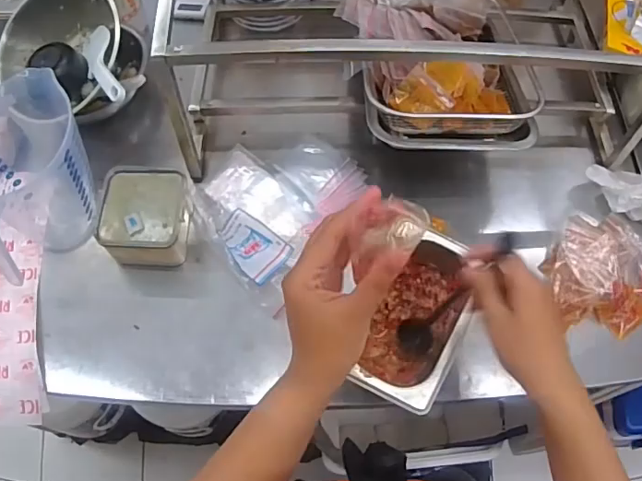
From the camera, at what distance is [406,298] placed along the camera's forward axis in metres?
0.606

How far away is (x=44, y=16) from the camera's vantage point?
666 millimetres

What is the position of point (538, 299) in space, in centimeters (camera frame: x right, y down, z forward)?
(17.0, 4.8, 42.0)

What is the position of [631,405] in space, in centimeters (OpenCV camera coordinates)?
(57.7, 32.2, 92.0)

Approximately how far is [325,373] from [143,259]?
13.43 inches

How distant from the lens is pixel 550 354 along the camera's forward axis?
0.411 meters

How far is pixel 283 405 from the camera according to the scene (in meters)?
0.394

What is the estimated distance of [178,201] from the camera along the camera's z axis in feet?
2.069

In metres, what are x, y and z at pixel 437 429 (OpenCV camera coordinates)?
(0.253, 0.423, 1.193)

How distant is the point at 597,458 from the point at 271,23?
72.9 cm

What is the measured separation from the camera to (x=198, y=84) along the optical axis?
70.9 centimetres

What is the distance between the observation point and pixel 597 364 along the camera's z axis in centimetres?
65.1

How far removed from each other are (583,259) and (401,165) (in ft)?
0.967

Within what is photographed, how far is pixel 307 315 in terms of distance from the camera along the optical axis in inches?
15.02

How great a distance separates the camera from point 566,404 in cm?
40.3
